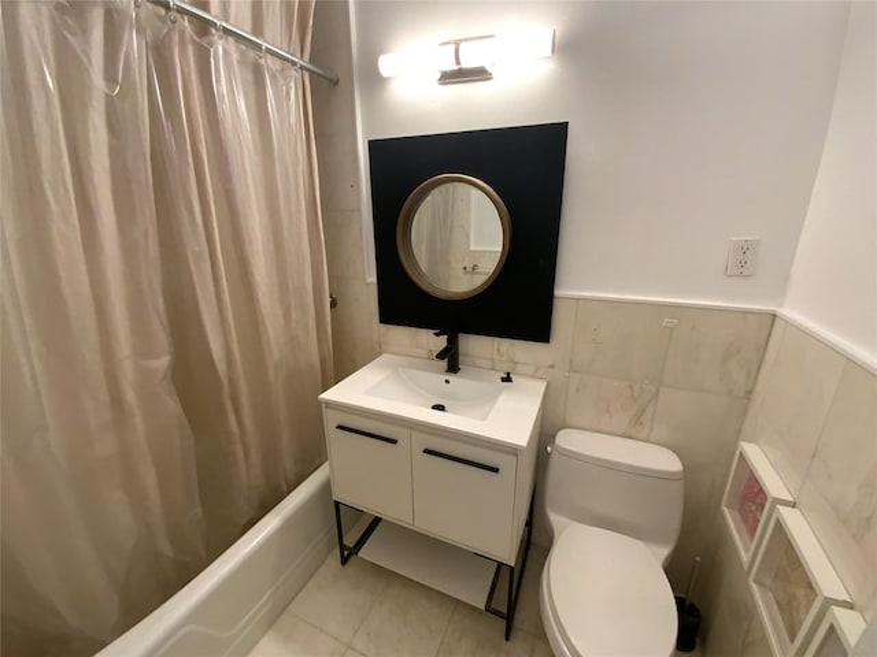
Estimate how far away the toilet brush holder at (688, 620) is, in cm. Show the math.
Edge pixels: (683, 596), (684, 652)
Actual size ≈ 19.0 cm
Size in the image = √((684 − 683)² + (652 − 596)²) = 56 px
Focal length ≈ 360 px
Depth = focal length × actual size / size in the image = 360 × 19.0 / 56 = 122.1 cm
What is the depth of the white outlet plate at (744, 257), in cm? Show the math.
Edge pixels: (742, 237), (742, 277)
Actual size ≈ 11.7 cm
Size in the image = 277 − 237 = 40 px
Depth = focal length × actual size / size in the image = 360 × 11.7 / 40 = 105.3 cm
